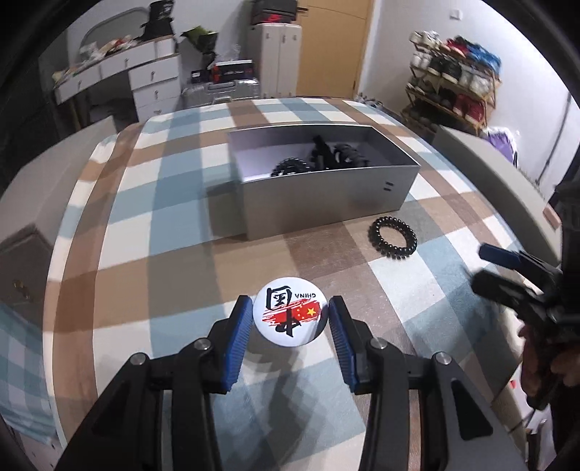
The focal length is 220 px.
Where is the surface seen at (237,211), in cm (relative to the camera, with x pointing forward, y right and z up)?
(22.0, -5.3, 3.7)

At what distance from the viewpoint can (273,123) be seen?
1.205 ft

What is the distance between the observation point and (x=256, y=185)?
0.152 m

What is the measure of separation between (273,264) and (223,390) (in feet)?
0.421

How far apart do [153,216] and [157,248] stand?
48 mm

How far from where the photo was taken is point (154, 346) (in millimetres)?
132

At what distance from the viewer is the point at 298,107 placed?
1.439ft

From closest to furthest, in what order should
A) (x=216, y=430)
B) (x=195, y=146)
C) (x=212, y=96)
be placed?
1. (x=216, y=430)
2. (x=195, y=146)
3. (x=212, y=96)

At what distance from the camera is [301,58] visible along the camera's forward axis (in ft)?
4.995

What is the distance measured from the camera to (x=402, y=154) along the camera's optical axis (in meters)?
0.212

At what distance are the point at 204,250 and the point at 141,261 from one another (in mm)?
65

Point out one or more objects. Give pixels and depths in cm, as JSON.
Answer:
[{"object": "round badge", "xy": [290, 312], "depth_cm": 12.0}, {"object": "grey box", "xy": [326, 195], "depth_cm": 18.4}]

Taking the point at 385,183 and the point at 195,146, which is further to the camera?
the point at 195,146

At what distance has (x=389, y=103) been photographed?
1.698m

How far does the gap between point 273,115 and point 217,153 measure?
0.183m

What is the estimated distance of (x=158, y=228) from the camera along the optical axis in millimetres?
199

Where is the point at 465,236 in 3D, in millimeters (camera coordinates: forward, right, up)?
(233, 237, 16)

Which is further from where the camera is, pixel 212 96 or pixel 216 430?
pixel 212 96
